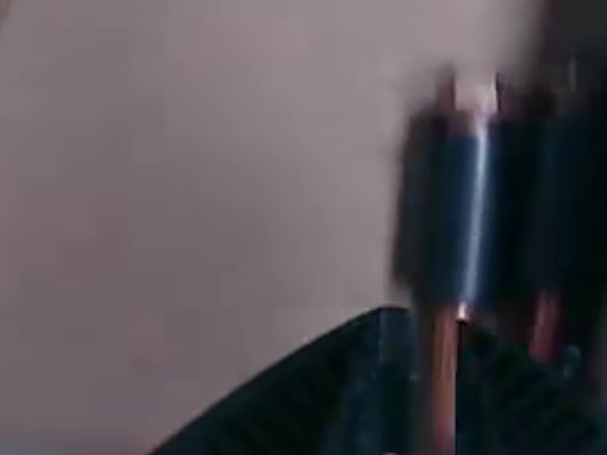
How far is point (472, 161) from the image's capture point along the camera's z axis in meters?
0.188

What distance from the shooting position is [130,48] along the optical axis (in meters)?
0.230

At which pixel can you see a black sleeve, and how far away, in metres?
[458,211], 0.187 metres

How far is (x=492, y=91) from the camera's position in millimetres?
191

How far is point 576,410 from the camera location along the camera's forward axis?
113 mm

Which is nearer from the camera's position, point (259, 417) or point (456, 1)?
point (259, 417)

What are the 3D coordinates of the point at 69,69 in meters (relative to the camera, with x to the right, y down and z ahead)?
(-0.050, -0.034, 0.232)

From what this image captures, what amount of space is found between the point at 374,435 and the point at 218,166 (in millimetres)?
105

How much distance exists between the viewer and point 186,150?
22.2 centimetres

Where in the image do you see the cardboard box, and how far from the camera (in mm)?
[184,107], 224 mm

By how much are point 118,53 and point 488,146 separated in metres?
0.088

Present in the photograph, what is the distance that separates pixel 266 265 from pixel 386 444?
89mm

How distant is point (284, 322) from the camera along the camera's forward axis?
0.208 meters

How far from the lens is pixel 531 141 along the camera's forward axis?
189mm

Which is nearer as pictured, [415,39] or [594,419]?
[594,419]

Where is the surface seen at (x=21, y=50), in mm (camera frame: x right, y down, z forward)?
(-60, -39, 236)

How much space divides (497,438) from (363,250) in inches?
3.90

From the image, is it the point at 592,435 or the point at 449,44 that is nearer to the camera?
the point at 592,435

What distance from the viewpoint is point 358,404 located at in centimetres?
12.0
